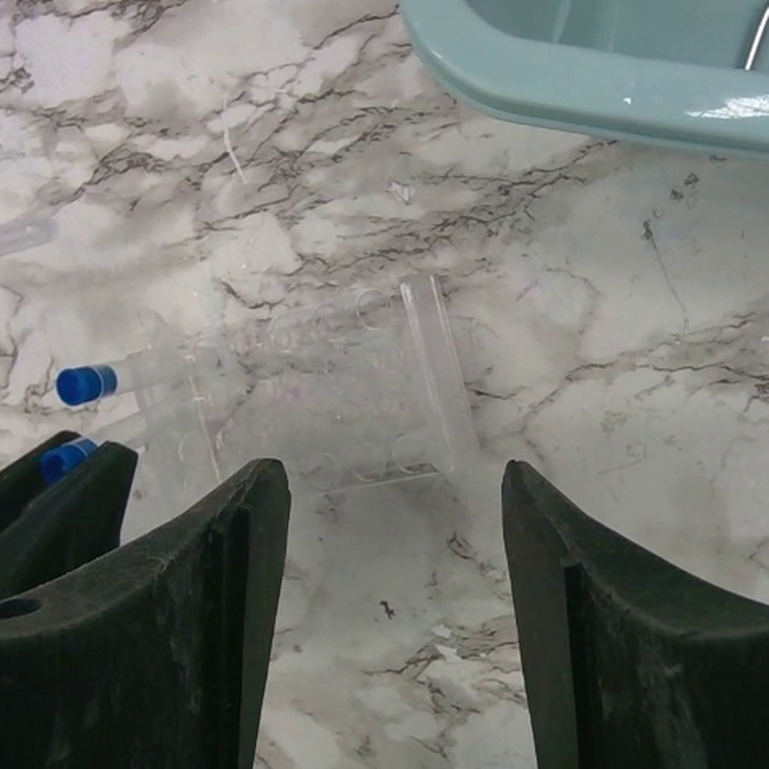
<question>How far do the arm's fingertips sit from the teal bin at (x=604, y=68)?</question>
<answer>3.5 inches</answer>
